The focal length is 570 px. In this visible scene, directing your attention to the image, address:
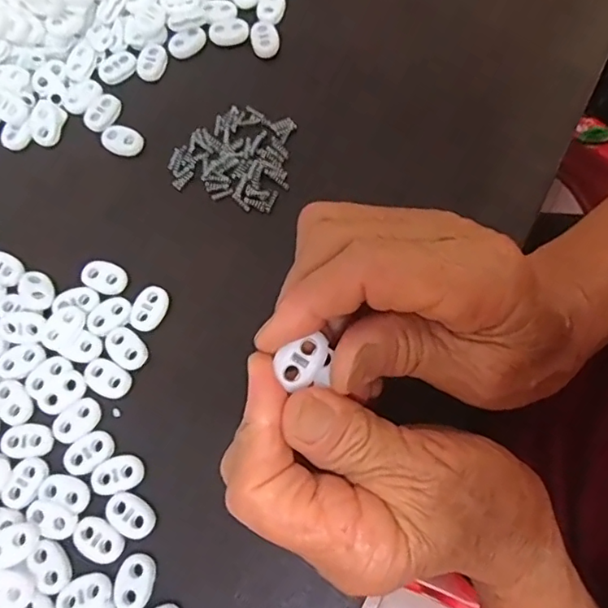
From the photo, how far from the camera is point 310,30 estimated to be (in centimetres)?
33.0

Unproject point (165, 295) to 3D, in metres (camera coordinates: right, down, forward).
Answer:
(-0.067, -0.004, 0.280)

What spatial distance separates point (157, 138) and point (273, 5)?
0.342ft

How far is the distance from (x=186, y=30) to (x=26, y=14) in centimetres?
8.3

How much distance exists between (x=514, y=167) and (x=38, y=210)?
0.252 meters

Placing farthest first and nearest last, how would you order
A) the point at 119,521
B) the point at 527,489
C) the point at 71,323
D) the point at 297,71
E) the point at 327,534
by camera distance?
the point at 297,71 → the point at 71,323 → the point at 119,521 → the point at 527,489 → the point at 327,534

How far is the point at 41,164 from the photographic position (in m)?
0.313

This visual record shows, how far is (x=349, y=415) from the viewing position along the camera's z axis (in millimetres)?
185

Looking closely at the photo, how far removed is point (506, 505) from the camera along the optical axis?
0.183 metres

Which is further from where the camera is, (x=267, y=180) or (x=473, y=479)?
(x=267, y=180)

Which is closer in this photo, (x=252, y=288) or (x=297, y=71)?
(x=252, y=288)

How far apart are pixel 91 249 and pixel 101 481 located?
114 millimetres

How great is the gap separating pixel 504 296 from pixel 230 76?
0.225 m

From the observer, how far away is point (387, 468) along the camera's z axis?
0.178 m

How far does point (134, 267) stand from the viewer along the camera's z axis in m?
0.287

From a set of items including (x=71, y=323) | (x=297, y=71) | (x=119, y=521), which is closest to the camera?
(x=119, y=521)

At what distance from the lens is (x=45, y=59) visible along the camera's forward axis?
1.064ft

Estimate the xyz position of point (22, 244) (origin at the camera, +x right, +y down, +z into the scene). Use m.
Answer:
(-0.144, -0.030, 0.298)

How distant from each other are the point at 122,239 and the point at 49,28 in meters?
0.127

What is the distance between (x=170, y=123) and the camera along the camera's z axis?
0.316m

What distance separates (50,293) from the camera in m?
0.282

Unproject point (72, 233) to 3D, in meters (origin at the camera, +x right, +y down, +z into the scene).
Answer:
(-0.118, -0.036, 0.298)
